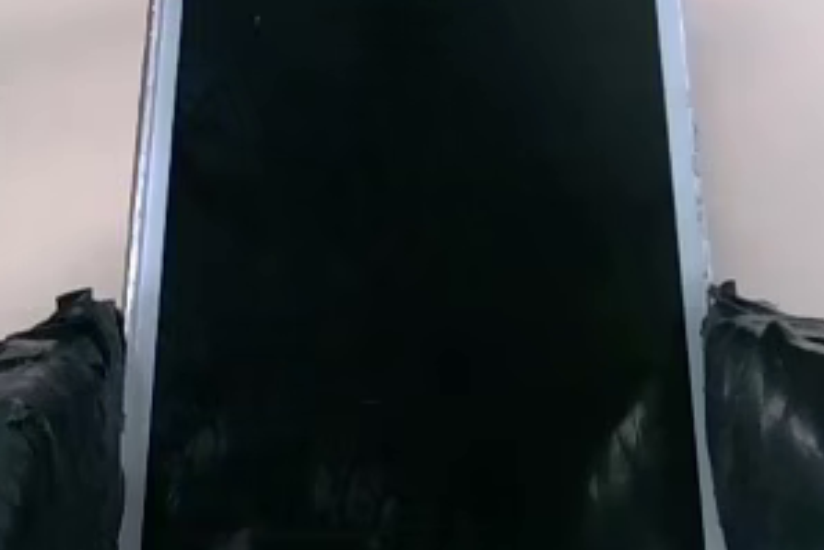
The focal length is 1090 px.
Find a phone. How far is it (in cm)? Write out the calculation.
Pixel: (421, 222)
Edges: (131, 236), (707, 244)
Apparent size = √((707 - 131)² + (244 - 236)²) = 576 px
Actual size ≈ 5.6 cm
Depth = focal length · actual size / apparent size = 1090 · 5.6 / 576 = 10.6 cm
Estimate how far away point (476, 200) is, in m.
0.107
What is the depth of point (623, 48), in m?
0.116
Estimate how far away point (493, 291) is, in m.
0.103
